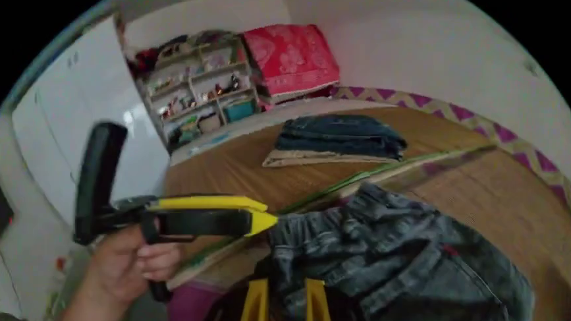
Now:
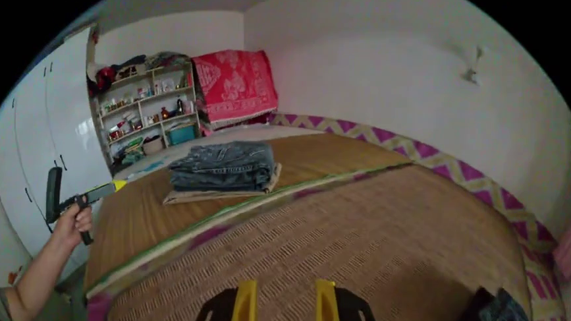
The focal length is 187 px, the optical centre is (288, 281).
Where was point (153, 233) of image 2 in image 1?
[260, 197]
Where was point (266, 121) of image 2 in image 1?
[329, 94]
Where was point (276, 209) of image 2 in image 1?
[417, 180]
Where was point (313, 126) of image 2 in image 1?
[383, 100]
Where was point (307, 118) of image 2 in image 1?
[375, 91]
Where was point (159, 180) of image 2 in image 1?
[237, 148]
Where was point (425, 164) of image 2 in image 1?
[507, 149]
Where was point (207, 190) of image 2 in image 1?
[322, 151]
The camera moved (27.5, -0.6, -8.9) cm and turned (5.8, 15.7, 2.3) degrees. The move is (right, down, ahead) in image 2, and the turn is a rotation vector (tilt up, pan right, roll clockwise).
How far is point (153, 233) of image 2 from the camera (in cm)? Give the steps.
Same point in image 1: (260, 197)
Lens distortion: too large to triangulate
Estimated depth ≈ 56.3 cm
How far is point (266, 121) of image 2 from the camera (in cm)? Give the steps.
Same point in image 1: (329, 94)
Lens distortion: too large to triangulate
Estimated depth ≈ 229.5 cm
